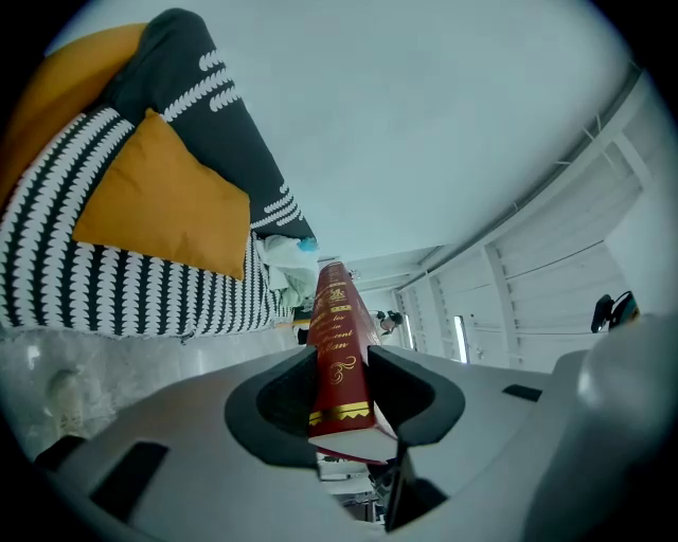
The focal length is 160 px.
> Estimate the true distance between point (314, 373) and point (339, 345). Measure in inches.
I'd say 1 inch.
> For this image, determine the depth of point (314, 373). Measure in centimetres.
It's roughly 9 centimetres from the lens.
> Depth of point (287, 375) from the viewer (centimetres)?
Approximately 6 centimetres.
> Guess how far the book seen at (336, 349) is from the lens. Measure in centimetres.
Roughly 10 centimetres.
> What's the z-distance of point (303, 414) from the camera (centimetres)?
I'd estimate 7 centimetres.
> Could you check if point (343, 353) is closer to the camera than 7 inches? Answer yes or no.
Yes
